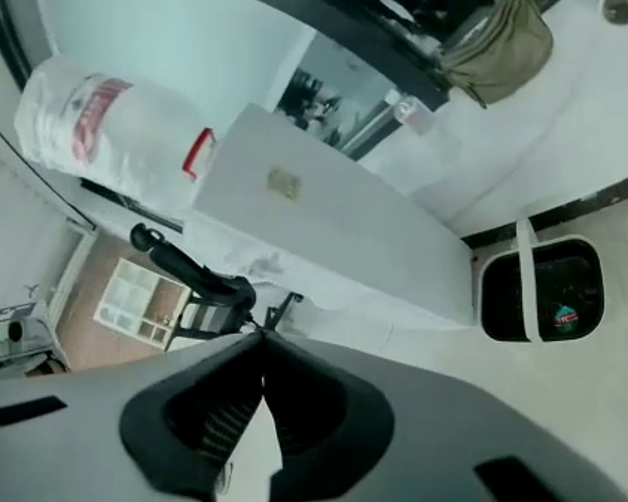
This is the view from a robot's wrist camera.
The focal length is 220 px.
Which is closer to the camera if you compare the surface at (252, 87) and the surface at (423, 271)? the surface at (423, 271)
Calculate the distance from the surface at (252, 87) to the surface at (414, 292). (in mm) 929 millimetres
I want to know how far the surface at (426, 200) is from the camera. (in mm) 641 millimetres
Could you figure out which of the surface at (85, 78) and the surface at (122, 233) is farther away? the surface at (122, 233)
Camera-wise, the surface at (465, 319) or the surface at (414, 292), which is closer? the surface at (414, 292)
